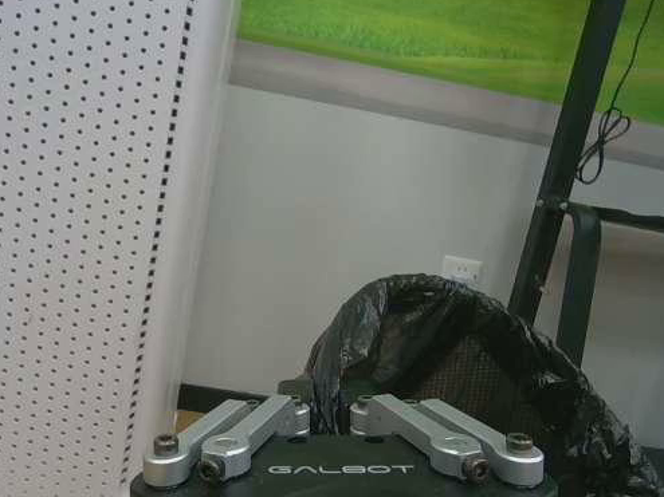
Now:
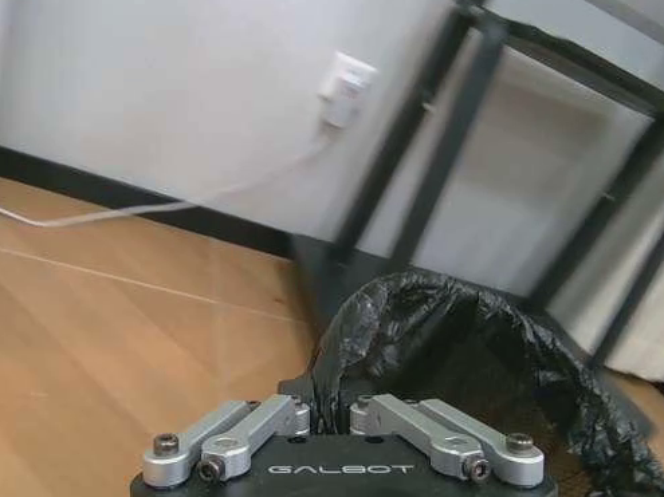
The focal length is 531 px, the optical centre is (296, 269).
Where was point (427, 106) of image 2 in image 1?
[542, 288]
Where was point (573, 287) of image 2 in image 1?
out of view
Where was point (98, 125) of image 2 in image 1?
[252, 350]
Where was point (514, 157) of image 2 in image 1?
[636, 313]
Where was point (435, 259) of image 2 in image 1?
hidden
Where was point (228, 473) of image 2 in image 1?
moved
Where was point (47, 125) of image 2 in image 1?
[211, 357]
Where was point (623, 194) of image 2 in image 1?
out of view
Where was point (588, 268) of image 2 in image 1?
out of view
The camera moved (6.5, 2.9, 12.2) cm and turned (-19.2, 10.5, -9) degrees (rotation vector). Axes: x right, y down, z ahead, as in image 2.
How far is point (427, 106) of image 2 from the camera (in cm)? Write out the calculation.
Same point in image 1: (542, 288)
Lens distortion: small
Without the rotation = (542, 288) rotated by (19.2, -10.5, 9) degrees = (446, 141)
Shift in y = 141 - 106 = 35 px
Pixels from centre = 141 - 269 = -128 px
Depth = (focal length * move down - pixels from centre * move ahead) / shift = (531 * 2.9 - (-128) * 12.2) / 35 = (1539.9 - (-1561.6)) / 35 = 3101.5 / 35 = 88.6 cm
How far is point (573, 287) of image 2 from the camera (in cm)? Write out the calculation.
Same point in image 1: out of view, so can't triangulate
Depth by eye ~ 122.9 cm
